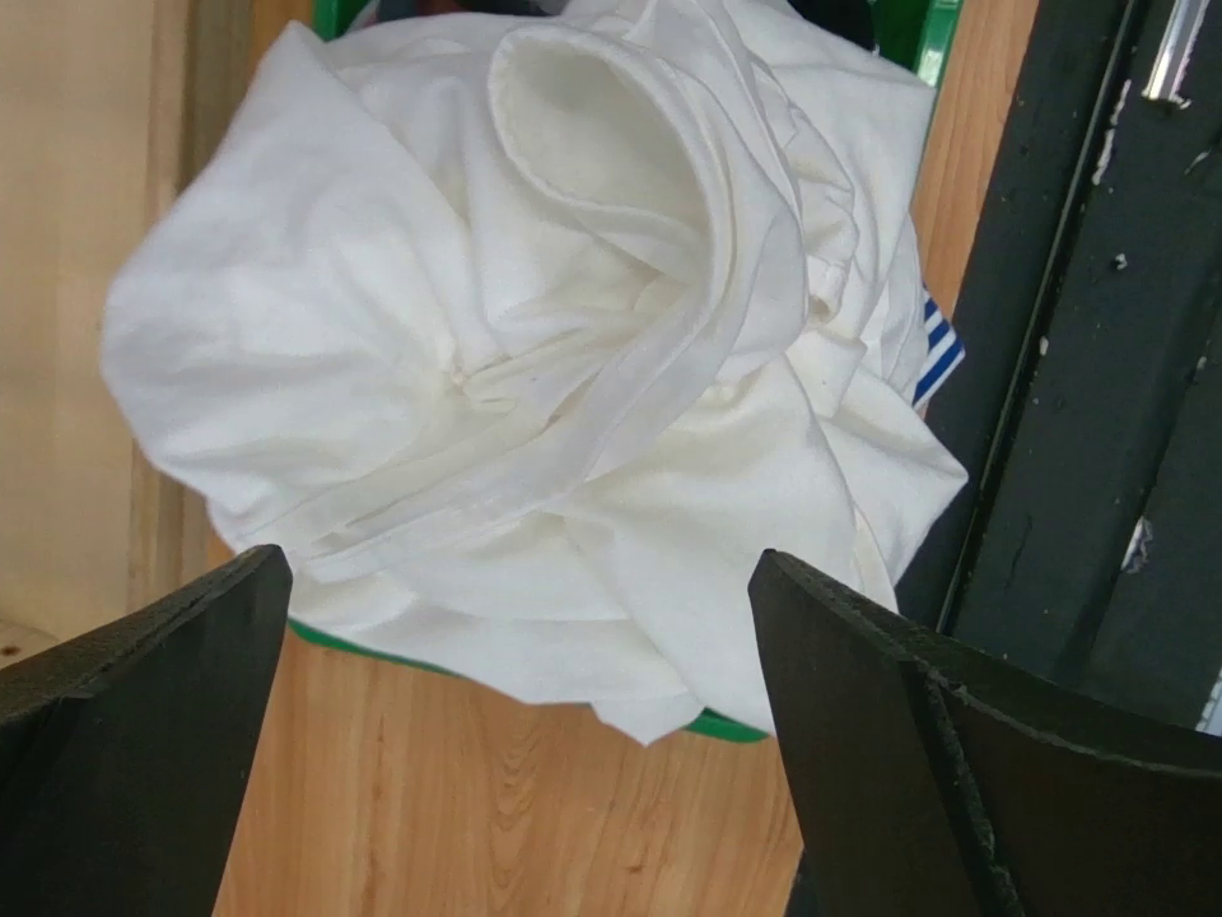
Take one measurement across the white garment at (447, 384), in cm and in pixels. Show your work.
True size ≈ 26.4 cm
Edge pixels: (125, 411), (925, 345)
Size in the image = √((925 − 125)² + (411 − 345)²) = 803 px
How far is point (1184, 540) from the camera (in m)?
0.371
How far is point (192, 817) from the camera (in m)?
0.106
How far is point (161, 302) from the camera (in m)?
0.242
